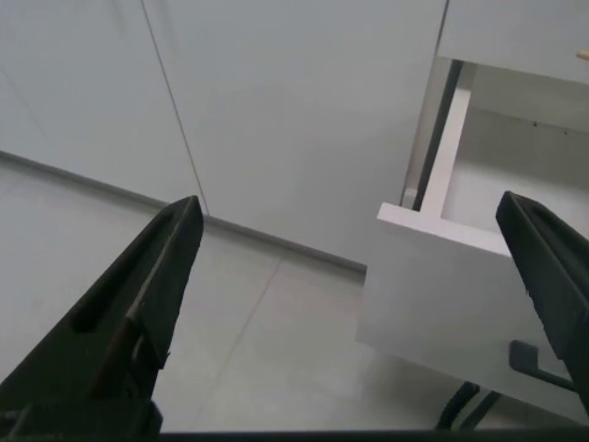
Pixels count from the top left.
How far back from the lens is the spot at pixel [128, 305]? 3.3 in.
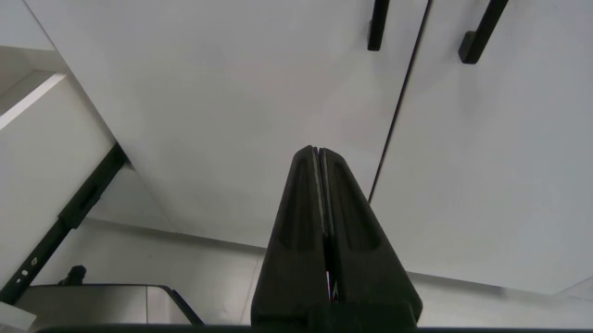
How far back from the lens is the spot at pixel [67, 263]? 28.5 in.
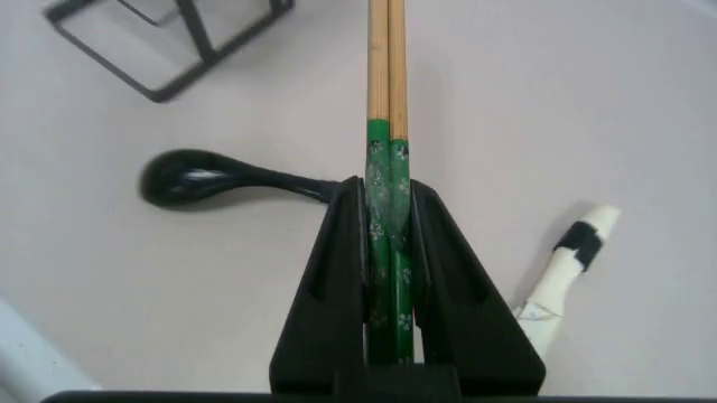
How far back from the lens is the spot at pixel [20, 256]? 8.6 in.
